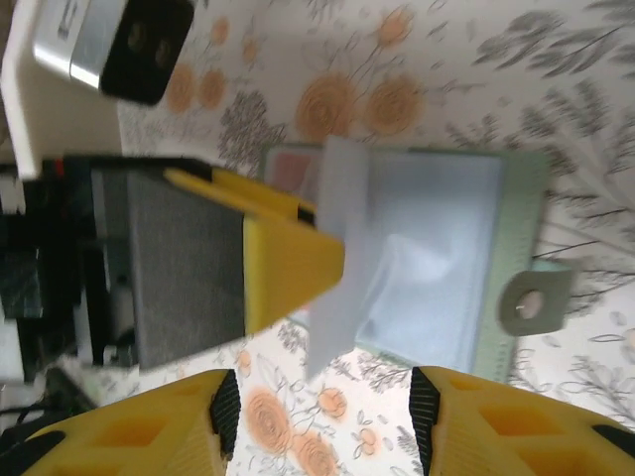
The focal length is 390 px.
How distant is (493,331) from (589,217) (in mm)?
57

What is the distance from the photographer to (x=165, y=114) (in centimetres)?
31.2

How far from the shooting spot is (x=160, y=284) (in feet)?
0.356

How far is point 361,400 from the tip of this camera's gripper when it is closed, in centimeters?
12.4

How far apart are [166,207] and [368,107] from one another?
12.9cm

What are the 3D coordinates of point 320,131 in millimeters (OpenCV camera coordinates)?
(0, -59, 217)

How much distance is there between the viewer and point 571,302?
14.6 centimetres

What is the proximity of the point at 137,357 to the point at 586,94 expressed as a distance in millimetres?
182

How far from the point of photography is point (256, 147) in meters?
0.249

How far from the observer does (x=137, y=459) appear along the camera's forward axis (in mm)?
56

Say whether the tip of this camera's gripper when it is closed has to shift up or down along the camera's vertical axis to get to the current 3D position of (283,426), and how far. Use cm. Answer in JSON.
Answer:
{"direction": "down", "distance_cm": 8.2}

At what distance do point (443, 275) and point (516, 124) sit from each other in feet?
0.227

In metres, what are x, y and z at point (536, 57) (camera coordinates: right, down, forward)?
(0.085, -0.071, 0.152)

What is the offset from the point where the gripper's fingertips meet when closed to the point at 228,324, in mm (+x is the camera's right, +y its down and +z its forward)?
(-27, -11, 18)

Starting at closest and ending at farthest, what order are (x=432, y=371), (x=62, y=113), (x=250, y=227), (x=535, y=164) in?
(x=432, y=371), (x=250, y=227), (x=62, y=113), (x=535, y=164)

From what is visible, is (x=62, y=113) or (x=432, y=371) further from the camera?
(x=62, y=113)

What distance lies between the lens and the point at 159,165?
6.00 inches

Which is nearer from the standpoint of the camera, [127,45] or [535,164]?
[127,45]

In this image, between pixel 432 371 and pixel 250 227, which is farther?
pixel 250 227

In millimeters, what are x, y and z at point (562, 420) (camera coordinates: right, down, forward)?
(40, 30, 64)

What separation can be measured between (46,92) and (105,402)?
1.203ft

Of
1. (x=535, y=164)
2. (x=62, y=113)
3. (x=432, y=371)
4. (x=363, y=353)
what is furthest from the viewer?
(x=363, y=353)

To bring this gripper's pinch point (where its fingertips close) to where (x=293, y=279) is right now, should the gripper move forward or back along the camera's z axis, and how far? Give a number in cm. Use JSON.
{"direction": "forward", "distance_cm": 2.4}

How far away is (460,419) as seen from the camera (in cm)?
6.5

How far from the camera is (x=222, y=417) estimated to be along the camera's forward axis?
0.267 ft

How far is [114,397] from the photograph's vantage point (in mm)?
378

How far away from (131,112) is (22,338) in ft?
0.954
